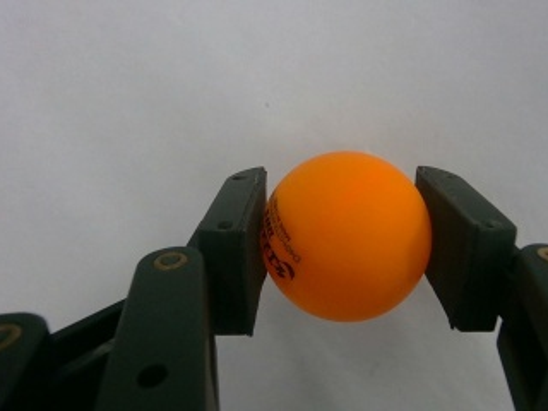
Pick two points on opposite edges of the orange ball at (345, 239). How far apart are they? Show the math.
Actual size ≈ 4.1 cm
Edge pixels: (345, 153), (345, 321)
Size in the image = 321 − 153 = 168 px
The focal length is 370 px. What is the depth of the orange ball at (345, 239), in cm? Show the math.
Depth = focal length × actual size ÷ size in the image = 370 × 4.1 ÷ 168 = 9.0 cm
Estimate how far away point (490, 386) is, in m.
0.132
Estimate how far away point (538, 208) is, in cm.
13.0
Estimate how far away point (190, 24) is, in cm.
13.7
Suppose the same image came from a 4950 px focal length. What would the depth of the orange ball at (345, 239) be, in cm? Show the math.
Depth = focal length × actual size ÷ size in the image = 4950 × 4.1 ÷ 168 = 120.8 cm
